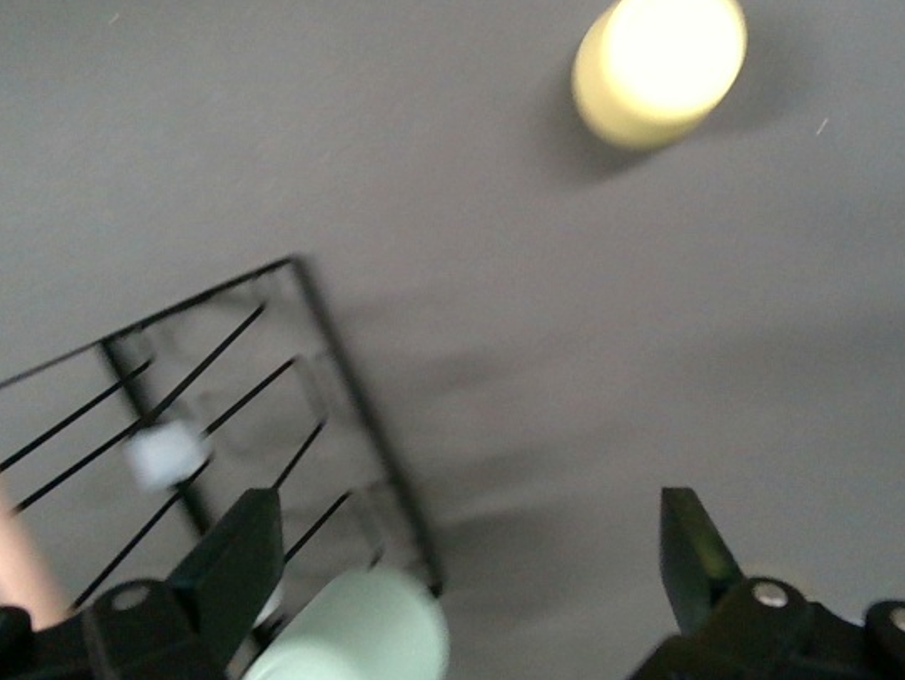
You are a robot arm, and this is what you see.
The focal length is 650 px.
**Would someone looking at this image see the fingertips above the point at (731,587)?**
Yes.

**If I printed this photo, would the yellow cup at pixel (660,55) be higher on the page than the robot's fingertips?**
Yes.

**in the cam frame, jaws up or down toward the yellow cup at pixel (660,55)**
Up.

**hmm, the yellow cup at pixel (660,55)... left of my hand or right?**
Right.

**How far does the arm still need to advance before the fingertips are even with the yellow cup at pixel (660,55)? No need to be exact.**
11 cm.

